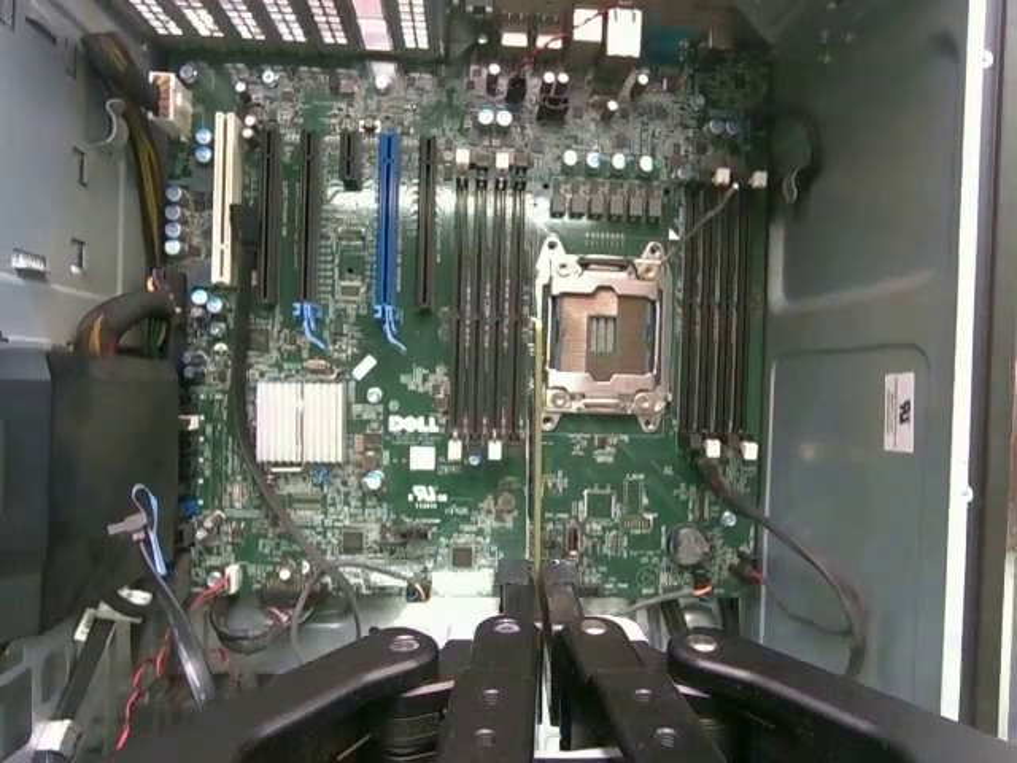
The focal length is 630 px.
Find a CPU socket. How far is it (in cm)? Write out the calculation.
Position in the image: (606, 302)
Edge pixels: (603, 413), (606, 254)
Size in the image = sqrt((606 - 603)^2 + (413 - 254)^2) = 159 px
Real size ≈ 8.5 cm
Distance from the camera = focal length * real size / size in the image = 630 * 8.5 / 159 = 33.7 cm
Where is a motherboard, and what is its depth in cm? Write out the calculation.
Position in the image: (506, 321)
Edge pixels: (190, 317), (760, 322)
Size in the image = sqrt((760 - 190)^2 + (322 - 317)^2) = 570 px
Real size ≈ 30.4 cm
Distance from the camera = focal length * real size / size in the image = 630 * 30.4 / 570 = 33.6 cm
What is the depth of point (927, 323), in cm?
22.7
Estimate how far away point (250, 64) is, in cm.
32.7
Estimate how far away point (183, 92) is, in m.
0.31
